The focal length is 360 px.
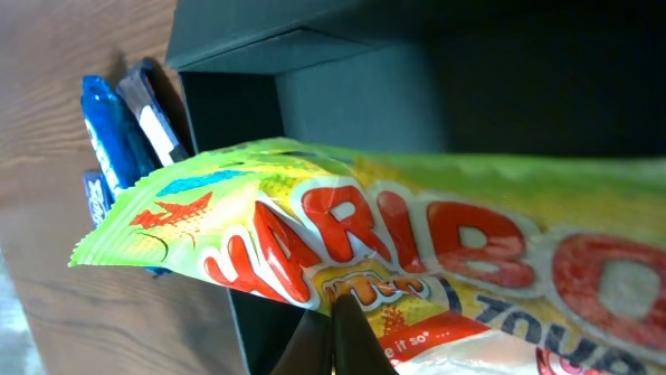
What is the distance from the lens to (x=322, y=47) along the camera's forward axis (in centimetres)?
18.2

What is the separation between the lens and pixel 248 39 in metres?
0.153

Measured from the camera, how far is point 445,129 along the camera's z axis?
0.197 metres

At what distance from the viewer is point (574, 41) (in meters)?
0.160

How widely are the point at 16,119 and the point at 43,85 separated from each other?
105 mm

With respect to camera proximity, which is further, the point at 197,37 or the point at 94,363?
the point at 94,363

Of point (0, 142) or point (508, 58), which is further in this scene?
point (0, 142)

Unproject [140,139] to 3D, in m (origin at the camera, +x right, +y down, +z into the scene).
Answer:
(-0.171, -0.043, 0.318)

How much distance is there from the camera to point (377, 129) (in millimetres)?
217

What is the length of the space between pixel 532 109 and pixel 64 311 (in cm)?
68.1

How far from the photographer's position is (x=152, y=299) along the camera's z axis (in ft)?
1.322

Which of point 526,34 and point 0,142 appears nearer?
point 526,34

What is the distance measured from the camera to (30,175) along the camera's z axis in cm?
48.7

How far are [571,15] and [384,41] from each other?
0.083 m

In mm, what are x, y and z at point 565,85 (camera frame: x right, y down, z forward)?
(106, -46, 165)

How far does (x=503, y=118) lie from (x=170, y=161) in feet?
0.777

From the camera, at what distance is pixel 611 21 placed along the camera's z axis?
0.499 feet

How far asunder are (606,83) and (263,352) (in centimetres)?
22.3

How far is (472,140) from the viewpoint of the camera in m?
0.191

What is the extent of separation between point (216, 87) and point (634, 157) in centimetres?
20.3

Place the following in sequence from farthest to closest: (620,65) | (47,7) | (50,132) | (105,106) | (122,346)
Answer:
(122,346) > (50,132) > (47,7) > (105,106) > (620,65)

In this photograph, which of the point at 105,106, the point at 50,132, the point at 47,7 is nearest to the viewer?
the point at 105,106

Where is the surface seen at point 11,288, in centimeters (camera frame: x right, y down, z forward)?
(-59.9, 18.7, 65.8)
